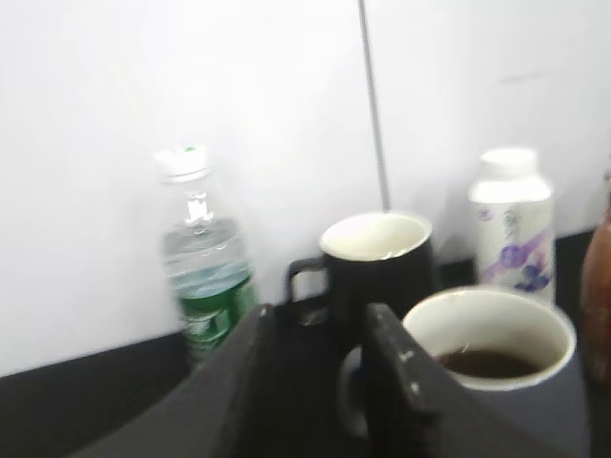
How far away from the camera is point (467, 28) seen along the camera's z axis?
1.351 feet

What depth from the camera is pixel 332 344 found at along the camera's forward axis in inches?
14.43

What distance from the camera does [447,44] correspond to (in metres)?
0.412

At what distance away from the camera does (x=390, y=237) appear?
0.373 m

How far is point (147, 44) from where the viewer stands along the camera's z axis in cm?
35.8

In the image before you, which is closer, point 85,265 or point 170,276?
point 170,276

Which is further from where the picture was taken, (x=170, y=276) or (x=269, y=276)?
(x=269, y=276)

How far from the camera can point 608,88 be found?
0.460 meters

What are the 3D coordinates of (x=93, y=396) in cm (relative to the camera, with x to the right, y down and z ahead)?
(-16.1, 13.9, 35.9)

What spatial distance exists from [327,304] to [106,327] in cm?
20.0

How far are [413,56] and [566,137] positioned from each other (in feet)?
0.601

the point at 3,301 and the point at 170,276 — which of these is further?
the point at 3,301

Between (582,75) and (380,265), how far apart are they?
300 millimetres

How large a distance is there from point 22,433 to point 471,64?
460 mm

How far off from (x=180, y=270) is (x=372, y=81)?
0.742 ft

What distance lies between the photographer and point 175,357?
38.6 cm

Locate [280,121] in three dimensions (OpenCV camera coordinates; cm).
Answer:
(-2.2, -7.7, 39.8)

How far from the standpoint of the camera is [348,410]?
297 millimetres

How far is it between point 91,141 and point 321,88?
0.189m

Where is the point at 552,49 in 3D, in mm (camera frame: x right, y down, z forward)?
(226, -151, 436)

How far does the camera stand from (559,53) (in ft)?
1.440
